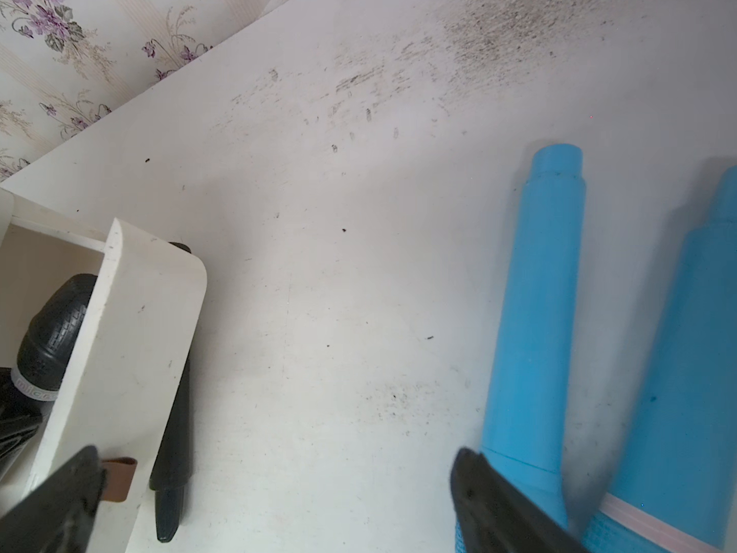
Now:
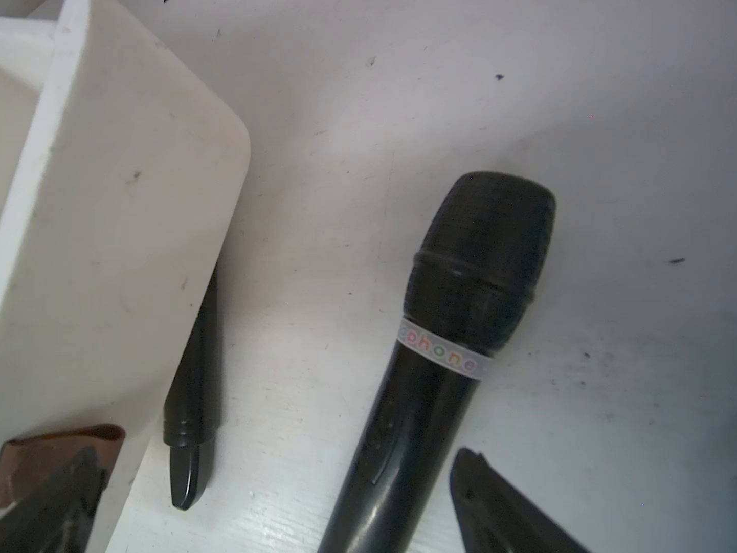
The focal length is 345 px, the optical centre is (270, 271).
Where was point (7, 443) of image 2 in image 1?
[54, 469]
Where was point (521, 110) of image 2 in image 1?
[355, 250]
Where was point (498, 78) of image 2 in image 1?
[343, 230]
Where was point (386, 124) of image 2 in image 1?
[286, 255]
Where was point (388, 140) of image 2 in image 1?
[287, 266]
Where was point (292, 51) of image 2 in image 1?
[230, 205]
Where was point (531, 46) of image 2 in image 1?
[358, 213]
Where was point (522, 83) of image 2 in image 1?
[355, 234]
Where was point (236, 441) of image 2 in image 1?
[197, 484]
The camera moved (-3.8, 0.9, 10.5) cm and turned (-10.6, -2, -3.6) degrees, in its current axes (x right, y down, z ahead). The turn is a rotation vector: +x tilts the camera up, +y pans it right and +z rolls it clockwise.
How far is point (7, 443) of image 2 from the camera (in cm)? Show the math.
Match in image 1: (54, 469)
Lens distortion: small, but non-square pixels can throw off triangulation
Depth ≈ 10.5 cm
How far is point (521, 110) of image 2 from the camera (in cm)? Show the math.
Match in image 1: (355, 250)
Lens distortion: small, but non-square pixels can throw off triangulation
Depth ≈ 16.3 cm
